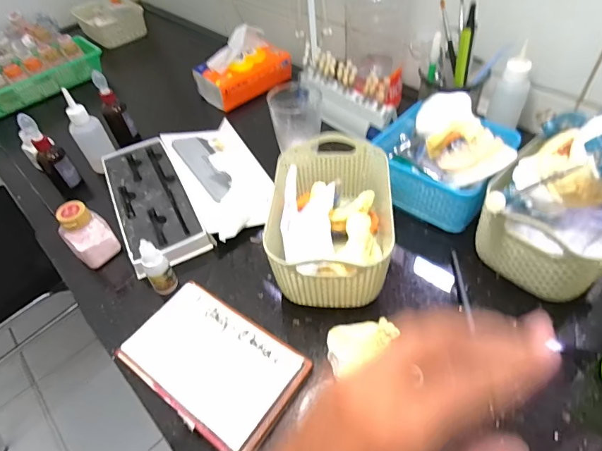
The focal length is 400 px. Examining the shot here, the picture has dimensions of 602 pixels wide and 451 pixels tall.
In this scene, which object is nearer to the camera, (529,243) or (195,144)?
(529,243)

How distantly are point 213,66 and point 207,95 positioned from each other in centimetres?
6.8

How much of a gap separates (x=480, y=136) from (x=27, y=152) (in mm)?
690

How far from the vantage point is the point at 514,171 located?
38.2 centimetres

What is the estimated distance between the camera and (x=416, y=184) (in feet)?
1.427

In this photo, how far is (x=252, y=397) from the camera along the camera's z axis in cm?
32.2

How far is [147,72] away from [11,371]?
935mm

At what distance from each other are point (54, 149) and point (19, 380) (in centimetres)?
87.9

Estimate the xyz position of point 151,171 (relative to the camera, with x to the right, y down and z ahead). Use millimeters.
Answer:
(-199, -72, 523)

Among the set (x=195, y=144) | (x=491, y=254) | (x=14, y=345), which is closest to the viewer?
(x=491, y=254)

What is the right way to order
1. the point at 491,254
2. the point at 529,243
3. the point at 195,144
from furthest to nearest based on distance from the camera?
the point at 195,144
the point at 491,254
the point at 529,243

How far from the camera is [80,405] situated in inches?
45.49

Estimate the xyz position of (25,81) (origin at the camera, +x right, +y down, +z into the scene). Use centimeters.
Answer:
(-58.0, -30.4, 82.5)

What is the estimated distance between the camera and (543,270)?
1.160 ft

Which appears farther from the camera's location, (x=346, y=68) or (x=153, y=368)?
(x=346, y=68)

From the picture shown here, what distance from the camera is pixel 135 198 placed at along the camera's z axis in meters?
0.489

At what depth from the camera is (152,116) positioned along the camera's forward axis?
3.742 ft

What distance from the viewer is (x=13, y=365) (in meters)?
1.120

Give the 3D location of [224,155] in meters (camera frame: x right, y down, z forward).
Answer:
(-0.093, -0.085, 0.478)

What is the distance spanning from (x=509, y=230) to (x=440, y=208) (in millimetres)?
86

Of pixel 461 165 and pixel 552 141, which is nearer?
pixel 552 141

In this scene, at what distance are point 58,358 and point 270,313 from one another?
3.578ft

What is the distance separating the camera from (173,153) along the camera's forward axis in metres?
0.541
